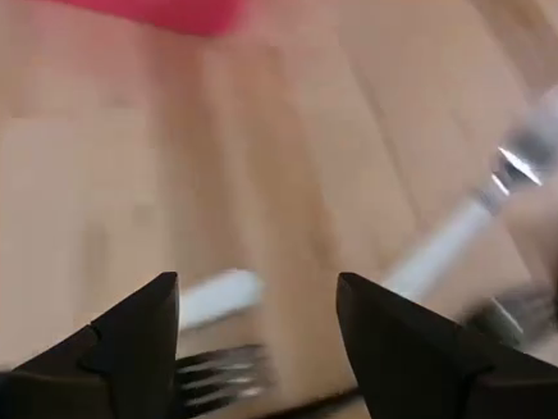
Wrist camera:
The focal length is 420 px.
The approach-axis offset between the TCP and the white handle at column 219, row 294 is 7.1 centimeters.
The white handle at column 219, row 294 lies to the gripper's left.
